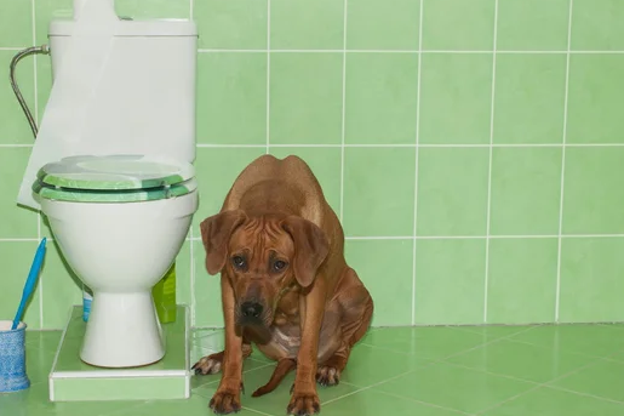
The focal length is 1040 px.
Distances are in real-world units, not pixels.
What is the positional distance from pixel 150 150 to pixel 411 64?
36.4 inches

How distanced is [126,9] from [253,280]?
121cm

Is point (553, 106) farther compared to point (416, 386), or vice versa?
point (553, 106)

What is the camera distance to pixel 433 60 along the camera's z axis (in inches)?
139

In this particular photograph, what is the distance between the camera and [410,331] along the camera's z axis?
3.63 m

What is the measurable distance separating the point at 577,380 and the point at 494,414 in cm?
43

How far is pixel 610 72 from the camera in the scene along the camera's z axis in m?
3.62

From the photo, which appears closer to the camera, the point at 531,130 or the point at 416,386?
the point at 416,386

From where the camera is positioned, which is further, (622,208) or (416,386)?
(622,208)

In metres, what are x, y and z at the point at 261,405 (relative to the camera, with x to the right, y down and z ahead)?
(-0.14, 0.55, 2.88)

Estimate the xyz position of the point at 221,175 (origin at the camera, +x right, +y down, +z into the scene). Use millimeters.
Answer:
(-308, -111, 3534)

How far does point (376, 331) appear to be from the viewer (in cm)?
363

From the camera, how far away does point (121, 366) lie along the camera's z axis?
2.97 m

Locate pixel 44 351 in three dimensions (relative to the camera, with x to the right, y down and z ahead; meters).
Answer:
(-0.86, 0.46, 3.35)

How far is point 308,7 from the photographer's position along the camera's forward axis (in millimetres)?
3465

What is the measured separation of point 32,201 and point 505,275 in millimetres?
1649

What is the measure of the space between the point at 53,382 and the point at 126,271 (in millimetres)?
367

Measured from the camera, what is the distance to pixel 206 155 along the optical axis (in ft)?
11.6

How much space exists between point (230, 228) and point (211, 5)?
1020 millimetres

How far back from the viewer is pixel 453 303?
3700 mm

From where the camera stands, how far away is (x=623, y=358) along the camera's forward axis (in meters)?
3.34
